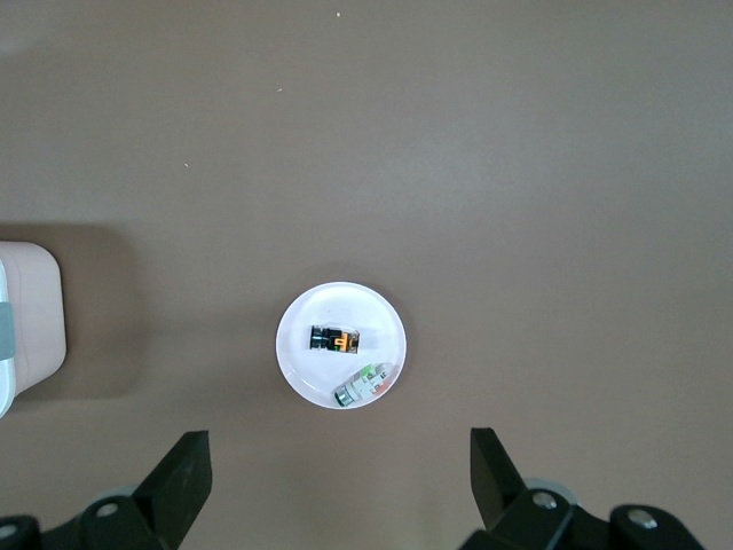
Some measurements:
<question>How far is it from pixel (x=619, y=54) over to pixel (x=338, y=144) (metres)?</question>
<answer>They're about 0.406 metres apart.</answer>
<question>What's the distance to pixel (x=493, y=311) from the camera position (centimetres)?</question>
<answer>Depth: 64.1 centimetres.</answer>
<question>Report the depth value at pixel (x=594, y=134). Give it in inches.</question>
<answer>About 24.2 inches from the camera.</answer>
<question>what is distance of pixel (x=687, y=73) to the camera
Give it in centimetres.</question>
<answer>Maybe 60.6 centimetres.</answer>
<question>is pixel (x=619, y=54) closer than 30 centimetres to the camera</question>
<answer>no</answer>
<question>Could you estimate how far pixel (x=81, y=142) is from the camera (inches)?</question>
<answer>Approximately 24.4 inches.</answer>
